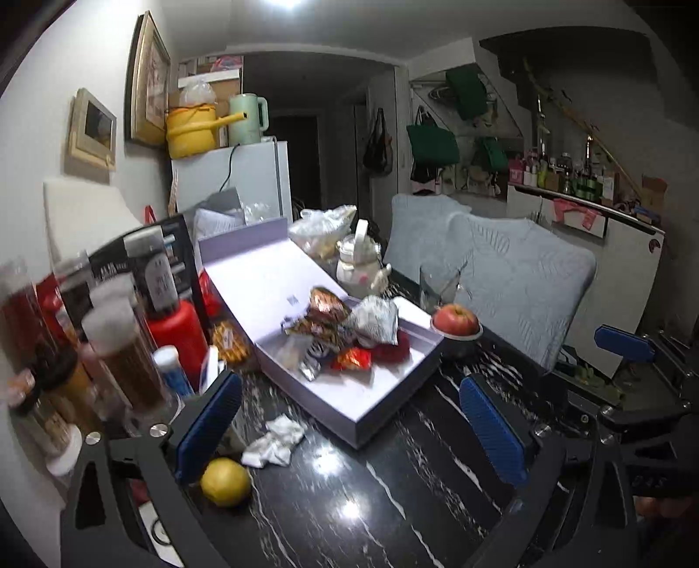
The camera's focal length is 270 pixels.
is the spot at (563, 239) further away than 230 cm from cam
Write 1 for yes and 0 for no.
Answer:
0
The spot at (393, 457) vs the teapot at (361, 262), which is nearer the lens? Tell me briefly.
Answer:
The spot at (393, 457) is in front.
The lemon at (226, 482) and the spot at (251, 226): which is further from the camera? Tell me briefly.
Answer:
The spot at (251, 226) is deeper.
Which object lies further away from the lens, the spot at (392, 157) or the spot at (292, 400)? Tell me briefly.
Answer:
The spot at (392, 157).
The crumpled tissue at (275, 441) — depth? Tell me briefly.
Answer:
29.5 cm, roughly.
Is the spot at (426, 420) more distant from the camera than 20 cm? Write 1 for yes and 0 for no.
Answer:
1
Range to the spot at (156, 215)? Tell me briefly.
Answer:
About 82.8 cm.
